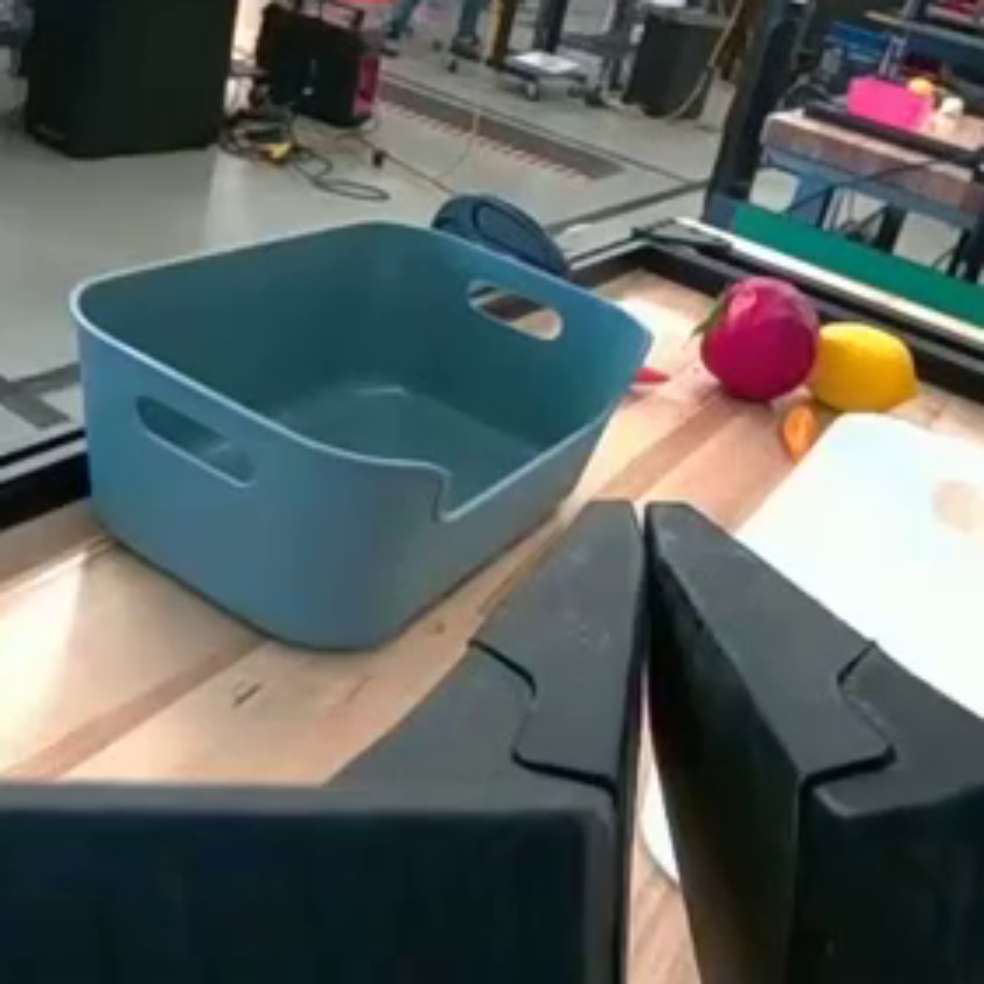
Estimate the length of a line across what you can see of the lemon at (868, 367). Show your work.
Real size ~ 5.6 cm
Edge pixels: (814, 367), (912, 367)
Apparent size = 912 - 814 = 98 px
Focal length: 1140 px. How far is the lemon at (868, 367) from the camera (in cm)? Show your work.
Depth = focal length * real size / apparent size = 1140 * 5.6 / 98 = 65.1 cm
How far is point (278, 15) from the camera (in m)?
4.381
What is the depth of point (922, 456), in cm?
42.1
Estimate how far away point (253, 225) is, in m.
3.401
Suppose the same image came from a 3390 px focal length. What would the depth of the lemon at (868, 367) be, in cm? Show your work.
Depth = focal length * real size / apparent size = 3390 * 5.6 / 98 = 193.7 cm
